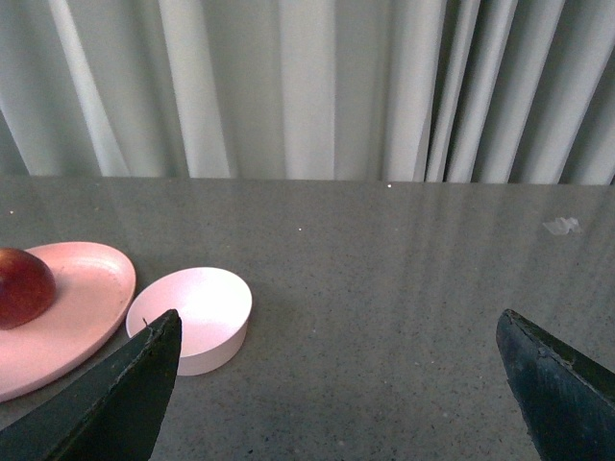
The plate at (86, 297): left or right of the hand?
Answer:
Left.
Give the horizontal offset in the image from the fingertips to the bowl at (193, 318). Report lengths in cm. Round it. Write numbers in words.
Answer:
Thirteen centimetres left.
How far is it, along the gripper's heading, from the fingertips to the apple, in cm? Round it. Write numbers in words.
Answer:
Twenty-four centimetres.
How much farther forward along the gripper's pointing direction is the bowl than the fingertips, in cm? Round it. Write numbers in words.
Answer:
Twenty-four centimetres.
